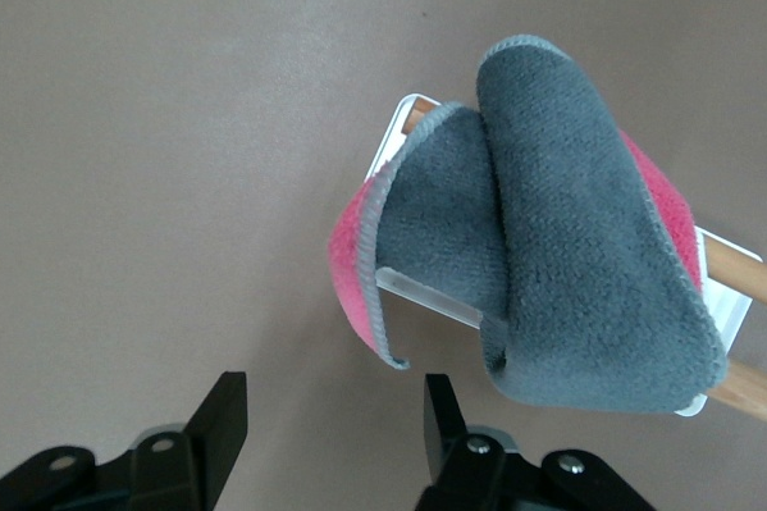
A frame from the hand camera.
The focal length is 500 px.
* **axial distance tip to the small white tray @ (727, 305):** 0.128 metres
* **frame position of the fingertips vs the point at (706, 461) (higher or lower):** higher
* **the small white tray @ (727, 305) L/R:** right
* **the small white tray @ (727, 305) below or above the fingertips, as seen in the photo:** above
